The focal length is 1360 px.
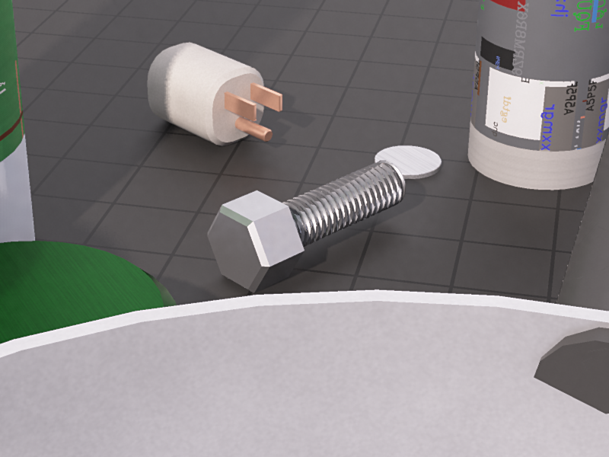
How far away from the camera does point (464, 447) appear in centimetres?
20.5

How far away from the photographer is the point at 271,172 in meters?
0.49

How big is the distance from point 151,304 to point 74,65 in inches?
10.11

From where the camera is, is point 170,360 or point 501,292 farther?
point 501,292

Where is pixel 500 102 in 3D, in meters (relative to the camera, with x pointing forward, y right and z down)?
(0.472, 0.068, -0.044)

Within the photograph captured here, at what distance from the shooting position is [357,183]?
44.0cm

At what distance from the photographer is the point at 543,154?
47.4 centimetres

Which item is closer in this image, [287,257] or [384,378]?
[384,378]

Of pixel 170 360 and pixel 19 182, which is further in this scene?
pixel 19 182

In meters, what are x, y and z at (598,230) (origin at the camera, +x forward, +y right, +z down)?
(0.210, 0.045, 0.000)

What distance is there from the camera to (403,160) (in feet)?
1.63

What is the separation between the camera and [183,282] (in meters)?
0.42

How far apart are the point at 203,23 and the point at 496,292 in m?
0.26

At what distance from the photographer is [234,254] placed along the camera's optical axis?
1.361 feet

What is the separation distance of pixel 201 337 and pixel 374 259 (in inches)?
9.69

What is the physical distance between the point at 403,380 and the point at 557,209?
279 mm

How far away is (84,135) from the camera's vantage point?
517mm

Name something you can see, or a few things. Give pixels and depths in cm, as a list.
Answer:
- charger (209, 94): 49.4 cm
